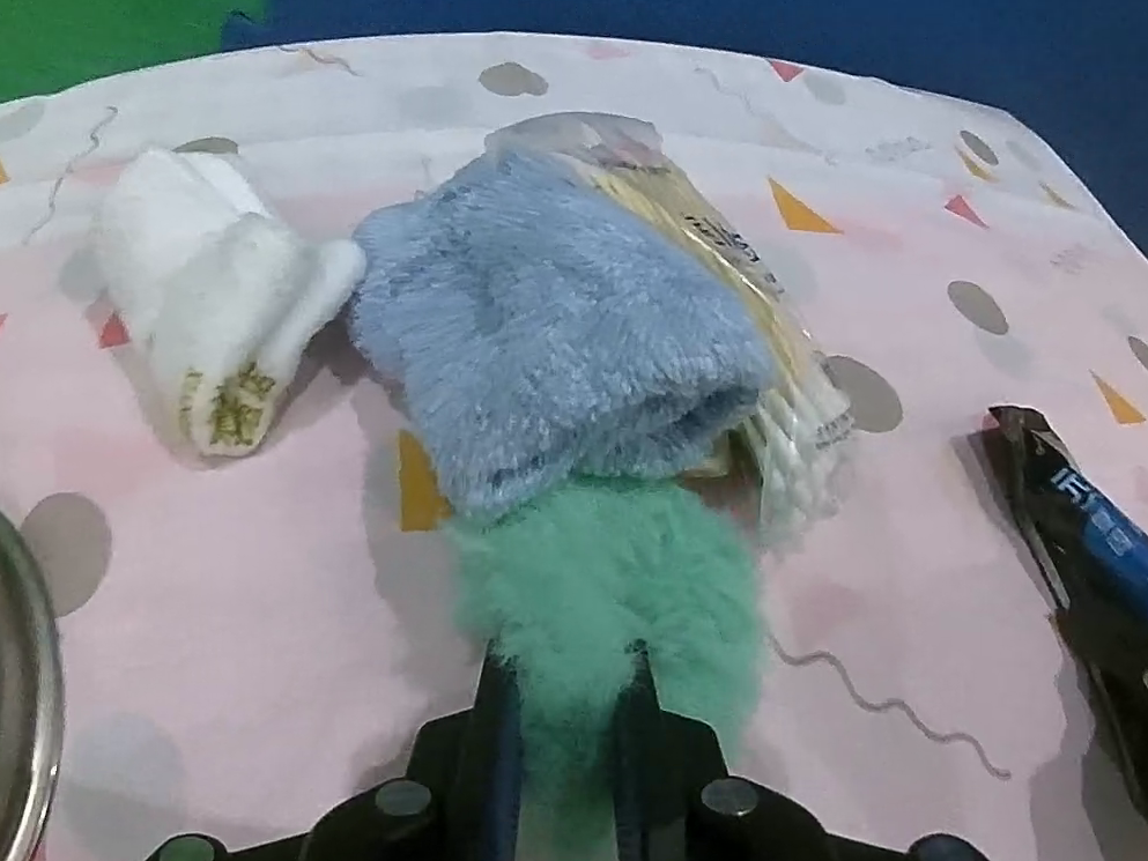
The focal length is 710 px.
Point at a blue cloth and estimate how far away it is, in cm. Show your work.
Position in the image: (550, 338)
Edge pixels: (407, 413), (683, 252)
Size in the image = √((683 − 407)² + (413 − 252)²) = 320 px
Actual size ≈ 6.1 cm
Distance from the camera = focal length × actual size ÷ size in the image = 710 × 6.1 ÷ 320 = 13.5 cm
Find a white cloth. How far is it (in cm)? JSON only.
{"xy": [223, 296], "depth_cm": 14.0}
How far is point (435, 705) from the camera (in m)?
0.140
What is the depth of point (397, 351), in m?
0.150
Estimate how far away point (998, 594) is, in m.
0.182
